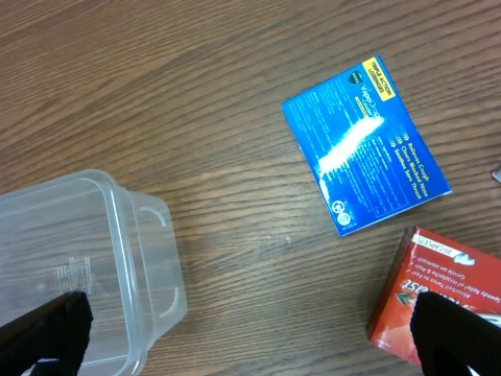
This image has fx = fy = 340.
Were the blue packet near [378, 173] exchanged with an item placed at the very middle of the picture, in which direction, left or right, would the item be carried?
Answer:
right
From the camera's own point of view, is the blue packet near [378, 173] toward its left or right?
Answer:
right
